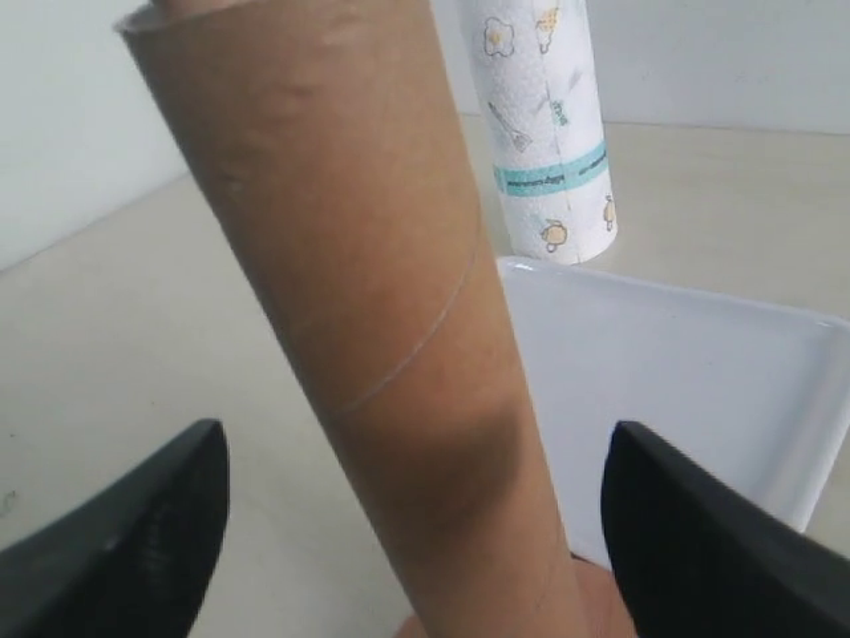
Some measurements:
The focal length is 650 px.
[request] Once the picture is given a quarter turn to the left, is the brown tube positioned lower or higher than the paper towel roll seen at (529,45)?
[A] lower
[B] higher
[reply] [A]
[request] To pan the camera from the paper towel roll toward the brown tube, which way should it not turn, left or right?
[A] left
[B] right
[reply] [B]
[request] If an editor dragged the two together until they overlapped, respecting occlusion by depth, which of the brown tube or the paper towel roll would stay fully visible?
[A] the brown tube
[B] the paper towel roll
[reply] [A]
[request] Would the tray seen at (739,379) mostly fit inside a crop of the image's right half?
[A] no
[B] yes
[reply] [B]
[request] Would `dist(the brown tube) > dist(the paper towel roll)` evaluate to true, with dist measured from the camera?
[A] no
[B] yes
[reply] [A]
